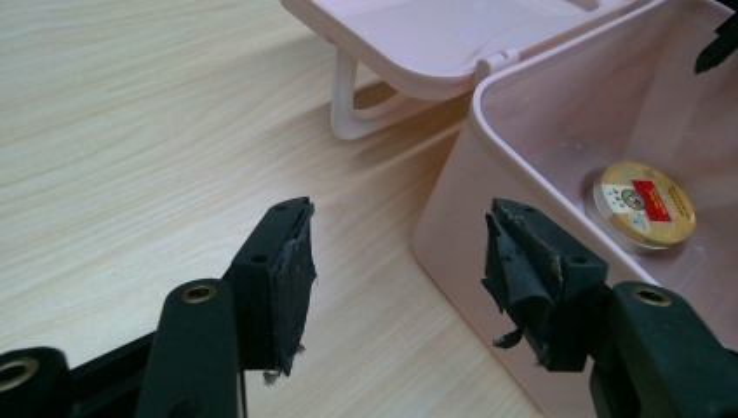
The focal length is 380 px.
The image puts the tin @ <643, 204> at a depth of 27.0 cm.
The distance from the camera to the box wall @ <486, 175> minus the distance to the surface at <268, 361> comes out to 8.2 cm.
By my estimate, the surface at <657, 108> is 27.6 cm from the camera.
